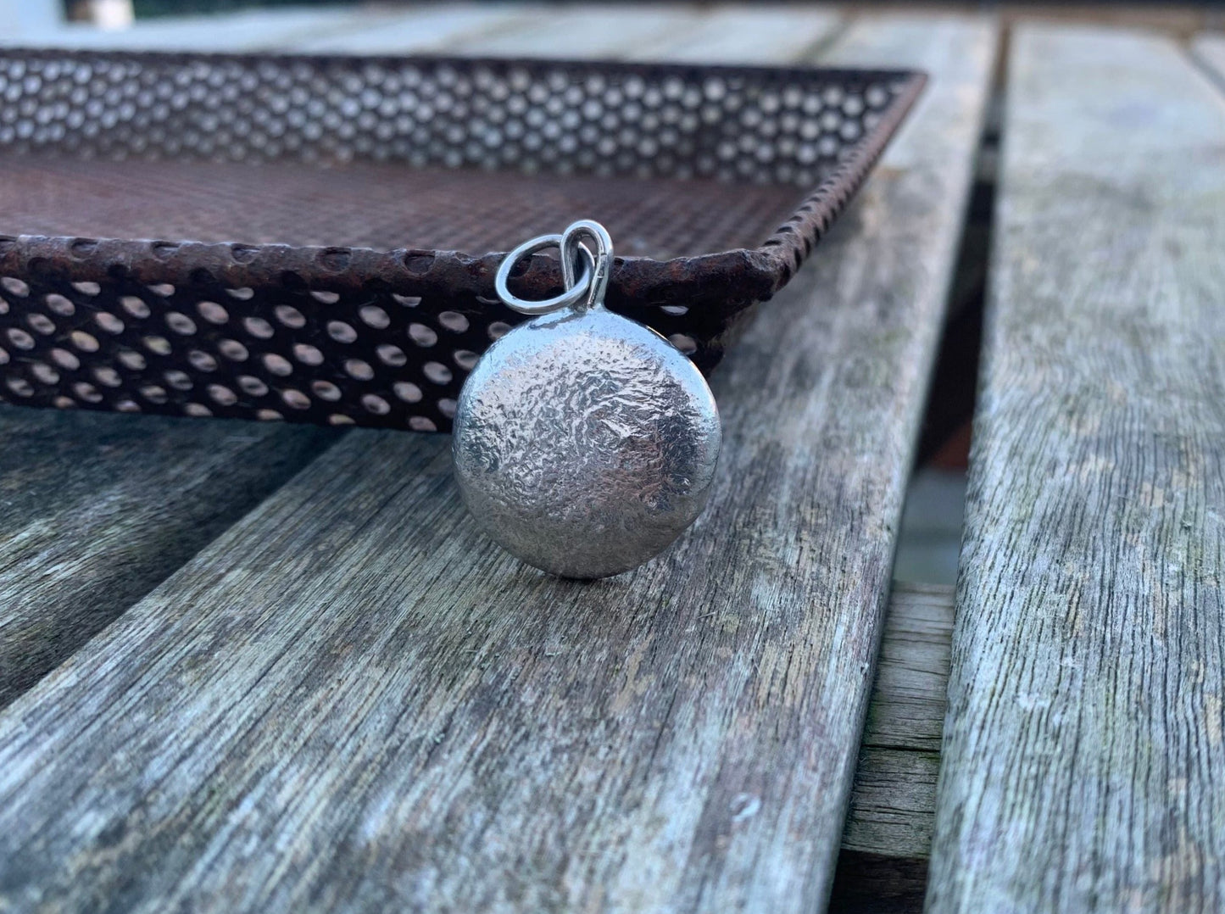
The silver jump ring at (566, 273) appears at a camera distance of 0.132 meters.
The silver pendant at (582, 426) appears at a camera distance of 0.128 meters.
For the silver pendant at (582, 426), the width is 0.020 meters.
